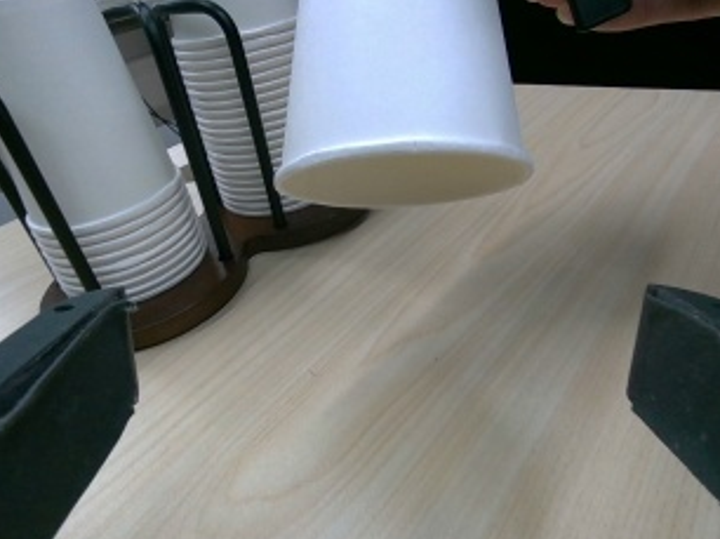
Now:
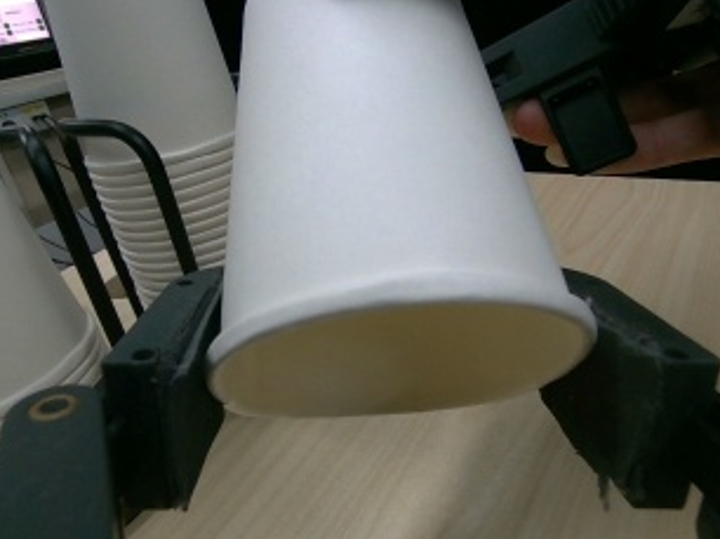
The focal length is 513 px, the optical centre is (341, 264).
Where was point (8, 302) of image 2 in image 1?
[125, 136]
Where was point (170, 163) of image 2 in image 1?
[243, 39]
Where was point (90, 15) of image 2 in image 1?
out of view
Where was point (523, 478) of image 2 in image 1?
[515, 293]
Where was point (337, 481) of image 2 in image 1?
[369, 294]
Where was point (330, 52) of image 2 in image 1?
out of view
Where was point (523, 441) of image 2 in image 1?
[520, 271]
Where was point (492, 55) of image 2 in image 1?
out of view
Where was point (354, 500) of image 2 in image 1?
[381, 305]
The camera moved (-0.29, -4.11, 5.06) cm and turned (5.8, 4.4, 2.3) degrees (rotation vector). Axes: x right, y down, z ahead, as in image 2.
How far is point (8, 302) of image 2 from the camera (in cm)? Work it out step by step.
Match in image 1: (125, 136)
Lens distortion: small
Corrected for the turn = (125, 136) rotated by (-5.8, -4.4, -2.3) degrees = (78, 196)
Parallax in y = 196 - 302 = -106 px
Pixels from centre = 196 - 264 = -68 px
Depth = (focal length * move down - pixels from centre * move ahead) / parallax = (513 * (-4.11) - (-68) * 5.06) / (-106) = (-2108.43 - (-344.08)) / (-106) = -1764.35 / (-106) = 16.6 cm
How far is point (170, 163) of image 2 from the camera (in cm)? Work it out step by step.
Match in image 1: (243, 39)
Lens distortion: small
Corrected for the turn = (243, 39) rotated by (-5.8, -4.4, -2.3) degrees = (198, 100)
Parallax in y = 100 - 163 = -63 px
Pixels from centre = 100 - 264 = -164 px
Depth = (focal length * move down - pixels from centre * move ahead) / parallax = (513 * (-4.11) - (-164) * 5.06) / (-63) = (-2108.43 - (-829.84)) / (-63) = -1278.59 / (-63) = 20.3 cm
